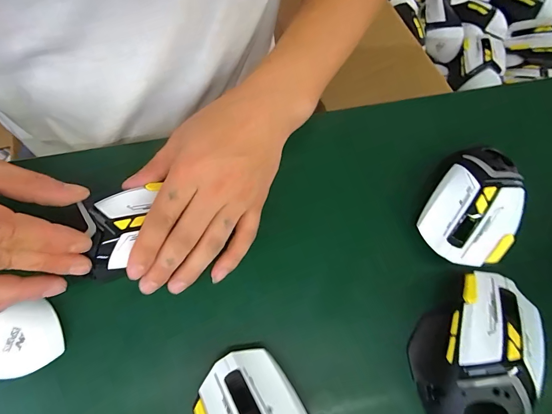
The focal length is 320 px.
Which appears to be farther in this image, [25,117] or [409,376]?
[25,117]

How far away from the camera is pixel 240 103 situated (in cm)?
24.8

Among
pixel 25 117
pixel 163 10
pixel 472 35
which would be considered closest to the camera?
pixel 163 10

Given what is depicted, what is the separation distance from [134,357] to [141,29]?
0.812ft

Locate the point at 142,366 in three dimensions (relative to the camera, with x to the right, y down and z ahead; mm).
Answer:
(-103, 120, 241)

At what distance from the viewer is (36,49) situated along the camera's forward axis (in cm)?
21.3

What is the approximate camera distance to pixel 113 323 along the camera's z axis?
0.817ft

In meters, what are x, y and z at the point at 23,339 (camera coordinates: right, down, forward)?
(-0.184, 0.095, 0.223)

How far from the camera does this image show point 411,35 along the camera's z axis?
513mm

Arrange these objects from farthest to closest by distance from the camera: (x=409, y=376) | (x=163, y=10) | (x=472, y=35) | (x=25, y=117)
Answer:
1. (x=472, y=35)
2. (x=25, y=117)
3. (x=409, y=376)
4. (x=163, y=10)

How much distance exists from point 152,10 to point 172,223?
0.503ft

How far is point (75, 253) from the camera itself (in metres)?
0.216

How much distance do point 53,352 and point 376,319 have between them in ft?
0.812

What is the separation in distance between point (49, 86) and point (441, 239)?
1.125 feet

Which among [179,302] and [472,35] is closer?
[179,302]

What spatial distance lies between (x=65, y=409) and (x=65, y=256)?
11.5 cm

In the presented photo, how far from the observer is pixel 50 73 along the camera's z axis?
0.231 meters

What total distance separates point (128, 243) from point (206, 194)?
2.83 inches

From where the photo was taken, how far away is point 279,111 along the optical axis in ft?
0.864

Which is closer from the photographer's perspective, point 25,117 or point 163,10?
point 163,10

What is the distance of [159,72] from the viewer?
0.255 meters

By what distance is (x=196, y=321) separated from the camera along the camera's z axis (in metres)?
0.252

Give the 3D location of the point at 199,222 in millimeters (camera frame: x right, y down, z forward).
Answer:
(-60, 11, 239)
